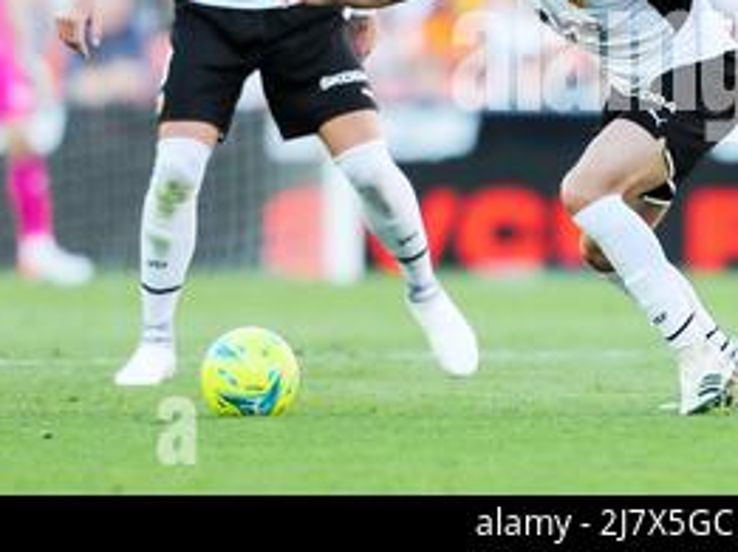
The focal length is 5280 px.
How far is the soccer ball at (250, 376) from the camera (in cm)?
1718.7
